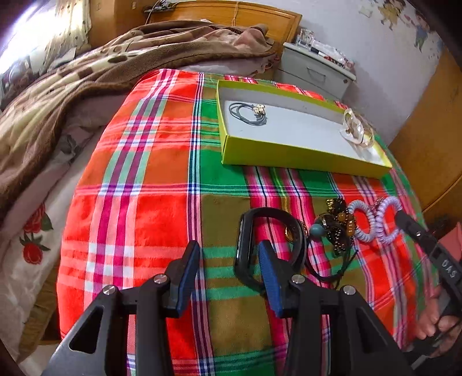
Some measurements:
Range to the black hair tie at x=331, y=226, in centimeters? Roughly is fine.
Around 14 cm.

